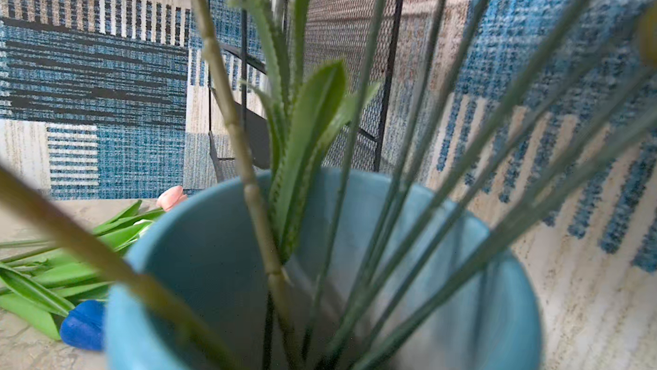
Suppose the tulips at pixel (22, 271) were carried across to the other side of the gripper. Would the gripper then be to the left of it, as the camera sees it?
yes
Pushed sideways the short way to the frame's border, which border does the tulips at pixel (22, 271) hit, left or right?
left
